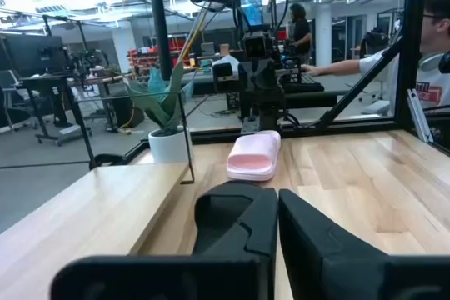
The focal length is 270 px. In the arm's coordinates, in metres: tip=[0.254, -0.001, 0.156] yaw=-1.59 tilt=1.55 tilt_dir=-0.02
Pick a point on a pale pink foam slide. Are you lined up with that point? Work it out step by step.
Pale pink foam slide: at (252, 158)
Spot straight below the gripper: below the picture
Offset right in the picture ≈ -0.025 m
Offset up in the picture ≈ 0.411 m
Picture right, in the arm's axes = (cos(yaw), sin(yaw)) = (cos(-1.59), sin(-1.59)) = (-0.019, -1.000)
Picture up, in the arm's axes = (-sin(yaw), cos(yaw)) = (1.000, -0.019)
Move = offset right · picture right + offset up · picture up = -0.025 · (-0.019, -1.000) + 0.411 · (1.000, -0.019) = (0.411, 0.017) m
Target = tip + move = (0.254, -0.001) + (0.411, 0.017) = (0.665, 0.016) m
Length of the move = √(0.411² + 0.017²) = 0.411 m
Lined up (within 0.02 m)? 0.411 ≥ 0.02, so no
